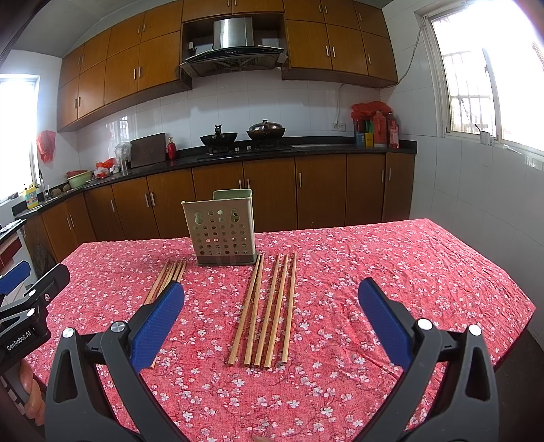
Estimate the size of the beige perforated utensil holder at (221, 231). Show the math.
Physical size ≈ 15.0 cm
Edges: (216, 190), (222, 265)
Size in the image = √((222 − 216)² + (265 − 190)²) = 75 px
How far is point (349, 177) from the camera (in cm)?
151.5
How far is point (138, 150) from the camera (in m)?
1.671
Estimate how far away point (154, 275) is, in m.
0.376
